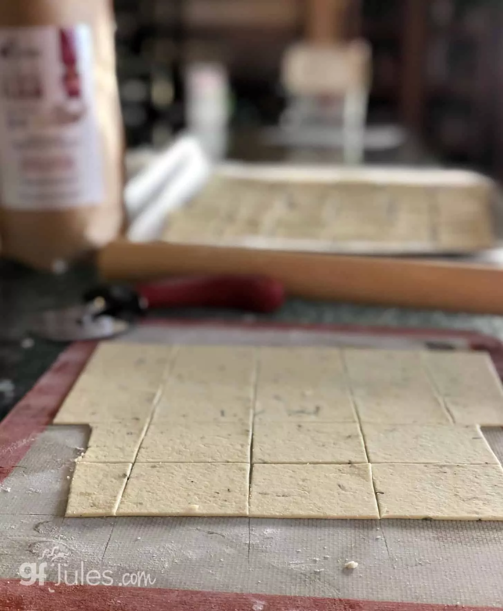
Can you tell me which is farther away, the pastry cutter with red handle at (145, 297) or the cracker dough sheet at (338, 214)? The cracker dough sheet
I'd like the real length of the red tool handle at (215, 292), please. Roughly 11.4 centimeters
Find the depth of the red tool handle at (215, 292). Roughly 73.8 centimeters
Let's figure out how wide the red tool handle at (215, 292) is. Roughly 2.3 centimeters
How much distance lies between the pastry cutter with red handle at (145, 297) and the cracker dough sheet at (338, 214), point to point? Roughly 24.7 centimeters
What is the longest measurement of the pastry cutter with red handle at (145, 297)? Roughly 19.3 centimeters
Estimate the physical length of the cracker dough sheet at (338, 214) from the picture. Roughly 29.6 centimeters
